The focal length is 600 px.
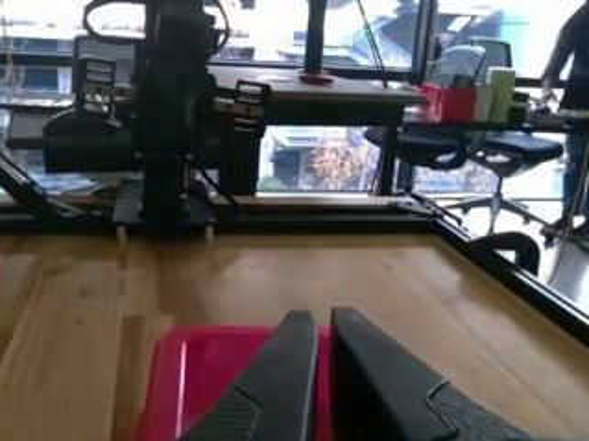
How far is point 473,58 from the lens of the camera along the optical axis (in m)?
2.797

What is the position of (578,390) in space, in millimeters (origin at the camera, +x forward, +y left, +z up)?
(472, -219, -132)

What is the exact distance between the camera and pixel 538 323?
583mm

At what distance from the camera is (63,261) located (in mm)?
639

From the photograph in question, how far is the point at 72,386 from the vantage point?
41.8cm

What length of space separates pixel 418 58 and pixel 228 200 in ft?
8.411

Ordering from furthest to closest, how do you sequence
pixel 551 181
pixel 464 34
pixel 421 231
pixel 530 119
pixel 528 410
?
pixel 551 181
pixel 464 34
pixel 530 119
pixel 421 231
pixel 528 410

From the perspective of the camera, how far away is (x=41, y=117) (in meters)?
1.046

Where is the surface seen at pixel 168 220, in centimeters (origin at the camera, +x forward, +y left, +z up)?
(73.3, 15.7, 0.0)

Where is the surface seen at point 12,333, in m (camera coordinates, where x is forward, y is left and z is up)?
(0.484, 0.237, -0.094)

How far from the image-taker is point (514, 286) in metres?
0.657

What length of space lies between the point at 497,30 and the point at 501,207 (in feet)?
3.190

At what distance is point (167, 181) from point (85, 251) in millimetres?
135

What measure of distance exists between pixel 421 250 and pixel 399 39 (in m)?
2.573

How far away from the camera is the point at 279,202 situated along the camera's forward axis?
0.871 metres

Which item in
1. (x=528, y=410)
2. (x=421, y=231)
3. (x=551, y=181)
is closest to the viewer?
(x=528, y=410)

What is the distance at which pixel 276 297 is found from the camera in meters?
0.592

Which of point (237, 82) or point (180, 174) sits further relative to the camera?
point (180, 174)

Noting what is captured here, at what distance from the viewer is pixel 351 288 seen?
63.3 centimetres

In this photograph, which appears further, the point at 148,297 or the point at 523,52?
the point at 523,52

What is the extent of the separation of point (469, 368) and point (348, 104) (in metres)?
0.778

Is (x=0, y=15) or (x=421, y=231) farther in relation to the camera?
(x=0, y=15)

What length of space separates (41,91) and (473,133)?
6.737ft
